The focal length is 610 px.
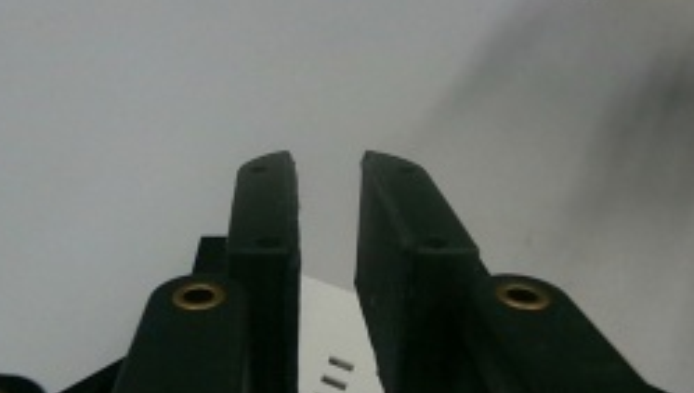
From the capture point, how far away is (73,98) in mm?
278

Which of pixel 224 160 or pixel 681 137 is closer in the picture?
pixel 224 160

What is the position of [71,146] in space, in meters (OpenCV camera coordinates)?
(-0.123, -0.023, 0.261)

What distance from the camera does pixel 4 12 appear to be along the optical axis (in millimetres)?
311

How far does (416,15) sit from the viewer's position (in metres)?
0.35

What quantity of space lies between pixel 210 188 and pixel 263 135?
0.128ft

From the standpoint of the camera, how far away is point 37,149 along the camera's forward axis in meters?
0.26

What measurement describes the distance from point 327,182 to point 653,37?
218 mm

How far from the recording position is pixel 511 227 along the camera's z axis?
0.26 metres

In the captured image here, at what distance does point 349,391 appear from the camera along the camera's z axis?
17.9 cm

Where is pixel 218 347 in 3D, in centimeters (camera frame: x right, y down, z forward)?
(-1.3, 1.5, 5.9)

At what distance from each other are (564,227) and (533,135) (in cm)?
5.3

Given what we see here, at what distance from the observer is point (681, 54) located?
0.35 meters

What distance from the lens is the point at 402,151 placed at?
283mm

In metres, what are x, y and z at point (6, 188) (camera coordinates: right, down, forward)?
(-0.144, -0.004, 0.242)

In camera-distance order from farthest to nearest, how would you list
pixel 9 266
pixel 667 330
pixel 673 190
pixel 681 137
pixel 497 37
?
pixel 497 37 > pixel 681 137 > pixel 673 190 > pixel 667 330 > pixel 9 266

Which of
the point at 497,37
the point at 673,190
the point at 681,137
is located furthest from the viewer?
the point at 497,37

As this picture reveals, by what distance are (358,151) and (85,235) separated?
4.89 inches

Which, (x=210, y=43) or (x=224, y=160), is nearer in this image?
(x=224, y=160)

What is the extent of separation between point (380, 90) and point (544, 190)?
0.09 m

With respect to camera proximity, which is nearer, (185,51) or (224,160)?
(224,160)

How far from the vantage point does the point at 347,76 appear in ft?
1.02

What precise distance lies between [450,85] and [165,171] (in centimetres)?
14.9
